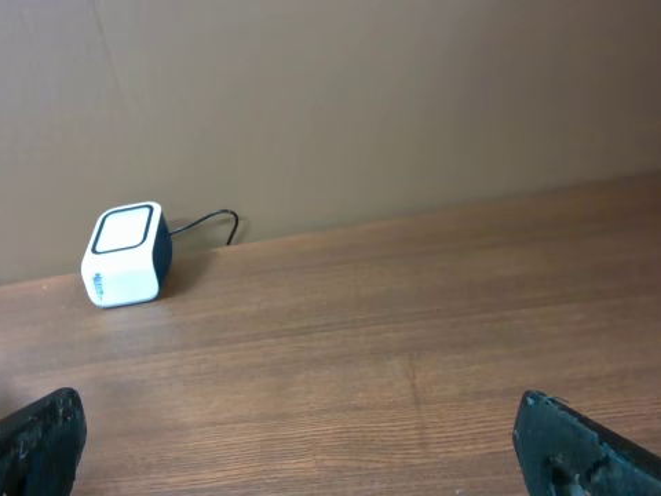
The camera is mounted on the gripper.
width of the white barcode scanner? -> approximately 107 mm
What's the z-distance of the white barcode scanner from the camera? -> approximately 521 mm
